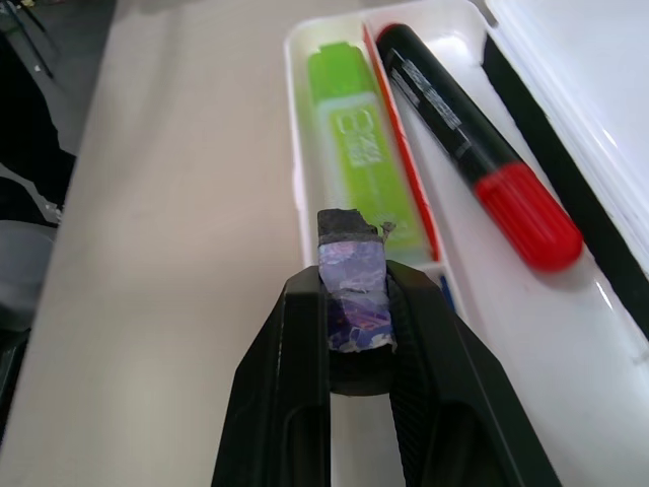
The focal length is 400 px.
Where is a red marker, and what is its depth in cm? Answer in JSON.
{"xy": [478, 131], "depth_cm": 14.3}
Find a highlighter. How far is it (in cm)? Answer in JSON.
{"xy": [355, 141], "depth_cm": 15.2}
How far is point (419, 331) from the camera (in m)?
0.067
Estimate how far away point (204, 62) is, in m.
0.220
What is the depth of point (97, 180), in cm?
18.3
